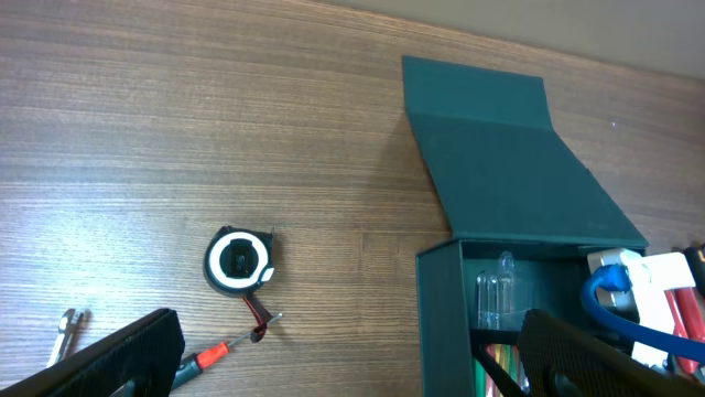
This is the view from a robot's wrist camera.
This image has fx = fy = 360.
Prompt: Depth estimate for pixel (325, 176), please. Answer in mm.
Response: 364 millimetres

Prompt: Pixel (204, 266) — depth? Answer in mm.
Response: 282 millimetres

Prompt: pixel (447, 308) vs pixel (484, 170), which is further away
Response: pixel (484, 170)

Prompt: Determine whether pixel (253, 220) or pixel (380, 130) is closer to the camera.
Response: pixel (253, 220)

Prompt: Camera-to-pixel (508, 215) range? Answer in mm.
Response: 320 millimetres

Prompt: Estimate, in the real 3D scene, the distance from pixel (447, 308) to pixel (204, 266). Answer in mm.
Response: 202 millimetres

